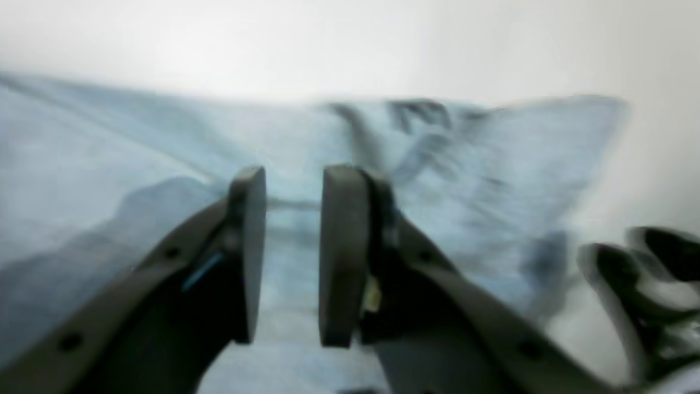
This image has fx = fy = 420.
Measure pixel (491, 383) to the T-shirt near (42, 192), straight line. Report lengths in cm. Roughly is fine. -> About 17 cm
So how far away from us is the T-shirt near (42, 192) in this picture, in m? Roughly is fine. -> About 0.15 m
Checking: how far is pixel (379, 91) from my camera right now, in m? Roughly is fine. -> About 0.23 m
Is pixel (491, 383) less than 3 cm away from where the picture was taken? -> No
